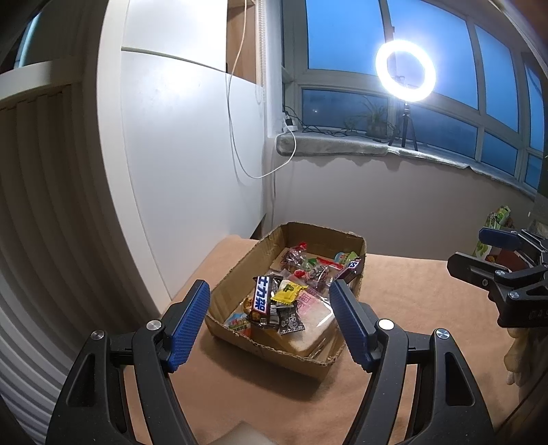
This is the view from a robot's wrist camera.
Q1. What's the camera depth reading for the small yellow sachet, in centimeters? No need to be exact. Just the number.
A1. 25

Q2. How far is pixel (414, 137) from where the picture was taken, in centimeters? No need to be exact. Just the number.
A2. 64

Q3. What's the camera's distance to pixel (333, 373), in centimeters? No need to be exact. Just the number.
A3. 20

